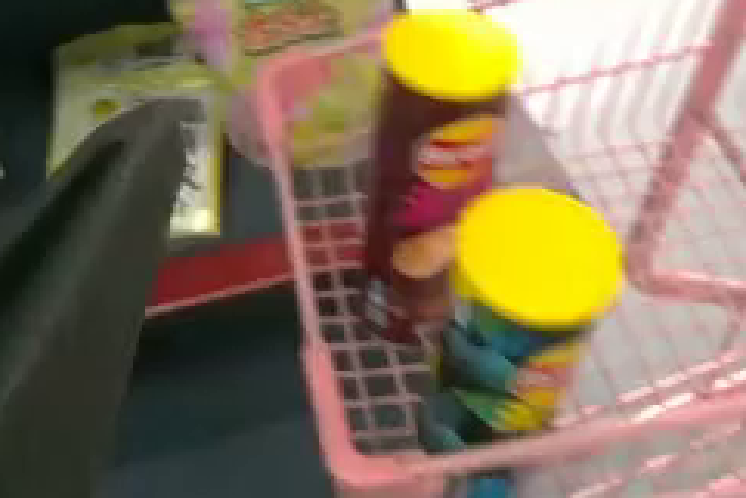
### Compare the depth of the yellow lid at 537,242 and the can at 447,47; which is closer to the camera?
Of the yellow lid at 537,242 and the can at 447,47, nearest the camera position is the yellow lid.

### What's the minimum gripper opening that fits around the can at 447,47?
For the can at 447,47, the width is 6.3 cm.

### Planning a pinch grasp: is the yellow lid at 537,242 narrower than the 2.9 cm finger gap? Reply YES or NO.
NO

